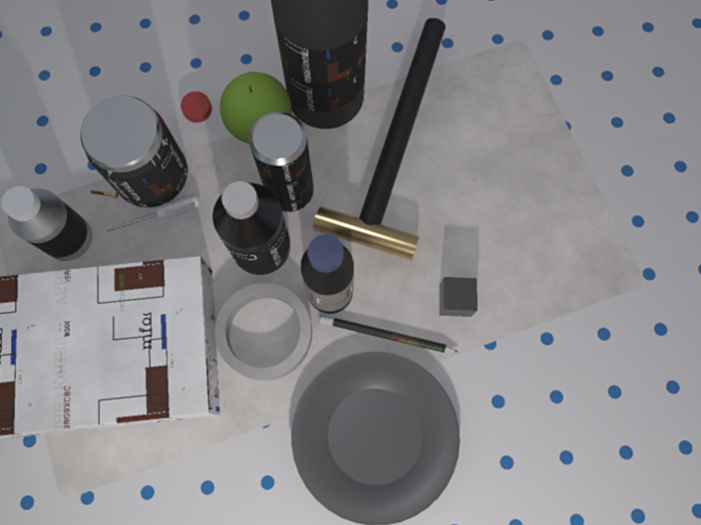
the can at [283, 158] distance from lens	585 mm
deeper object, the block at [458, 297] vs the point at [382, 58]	the point at [382, 58]
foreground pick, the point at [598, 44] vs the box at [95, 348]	the box at [95, 348]
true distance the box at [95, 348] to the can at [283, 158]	255 mm
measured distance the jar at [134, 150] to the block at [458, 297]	345 mm
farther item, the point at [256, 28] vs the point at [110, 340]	the point at [256, 28]
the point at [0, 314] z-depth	624 mm
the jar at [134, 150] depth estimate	613 mm
